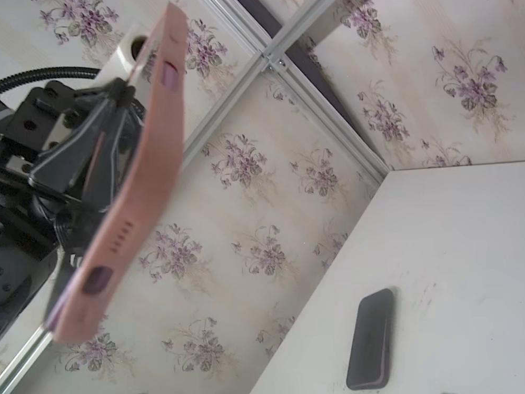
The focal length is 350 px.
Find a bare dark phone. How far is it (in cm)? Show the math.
Pixel: (373, 327)
Opposite edges: (366, 389), (374, 293)
Span in pixels = √((374 - 366)² + (389 - 293)²) = 96 px
Actual span ≈ 14.9 cm
Distance from the camera = focal length × actual span / span in pixels = 350 × 14.9 / 96 = 54.3 cm
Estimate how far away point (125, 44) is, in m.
0.28
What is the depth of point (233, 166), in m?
0.77
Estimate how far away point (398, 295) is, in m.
0.58
